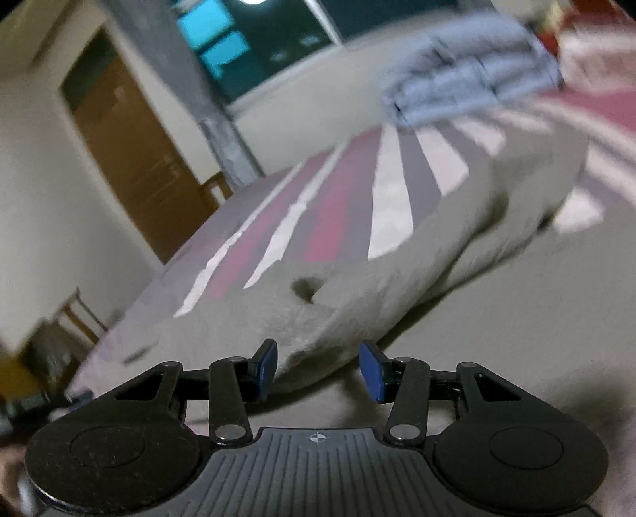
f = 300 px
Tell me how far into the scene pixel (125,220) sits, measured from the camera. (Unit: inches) 83.7 inches
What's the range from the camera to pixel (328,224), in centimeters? 46.1 centimeters
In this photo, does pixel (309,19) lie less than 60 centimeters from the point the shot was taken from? No
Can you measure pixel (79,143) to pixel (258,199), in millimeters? 2206 millimeters
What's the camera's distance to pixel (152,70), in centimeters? 132.2 centimeters
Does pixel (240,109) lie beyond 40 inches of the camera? Yes
